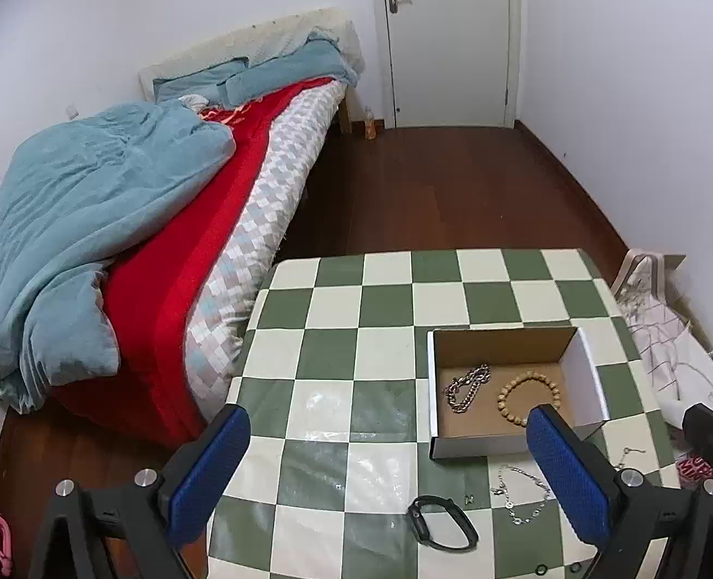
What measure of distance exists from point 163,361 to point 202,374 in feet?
0.21

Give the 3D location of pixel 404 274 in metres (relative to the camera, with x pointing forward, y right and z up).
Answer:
(0.512, 0.073, 0.022)

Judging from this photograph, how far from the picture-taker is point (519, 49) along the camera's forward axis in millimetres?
1618

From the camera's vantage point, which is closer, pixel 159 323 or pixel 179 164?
pixel 159 323

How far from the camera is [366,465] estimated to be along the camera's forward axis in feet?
1.06

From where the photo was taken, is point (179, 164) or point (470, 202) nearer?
point (179, 164)

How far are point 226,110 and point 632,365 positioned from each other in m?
1.90

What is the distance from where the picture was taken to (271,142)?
3.091ft

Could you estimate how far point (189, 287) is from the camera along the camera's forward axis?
497 millimetres

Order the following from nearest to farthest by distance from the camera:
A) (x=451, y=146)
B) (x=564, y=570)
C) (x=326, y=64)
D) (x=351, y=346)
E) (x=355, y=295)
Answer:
1. (x=564, y=570)
2. (x=351, y=346)
3. (x=355, y=295)
4. (x=326, y=64)
5. (x=451, y=146)

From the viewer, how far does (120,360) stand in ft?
1.40

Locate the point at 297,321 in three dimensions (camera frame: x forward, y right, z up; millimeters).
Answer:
(477, -85, -45)

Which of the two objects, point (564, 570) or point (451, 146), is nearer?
point (564, 570)

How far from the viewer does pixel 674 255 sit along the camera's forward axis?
0.61 m

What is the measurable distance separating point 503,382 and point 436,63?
2166mm

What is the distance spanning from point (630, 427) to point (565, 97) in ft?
5.54

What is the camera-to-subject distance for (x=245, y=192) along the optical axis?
0.72 m

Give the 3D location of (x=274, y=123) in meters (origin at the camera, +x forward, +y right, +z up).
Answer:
(1.080, -0.304, 0.596)

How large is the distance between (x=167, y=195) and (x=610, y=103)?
1555 mm

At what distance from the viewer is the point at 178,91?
70.27 inches

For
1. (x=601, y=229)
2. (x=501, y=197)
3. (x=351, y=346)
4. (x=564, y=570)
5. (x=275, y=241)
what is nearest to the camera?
(x=564, y=570)

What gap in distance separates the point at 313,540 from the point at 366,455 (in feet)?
0.37

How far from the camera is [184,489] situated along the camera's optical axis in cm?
6.3
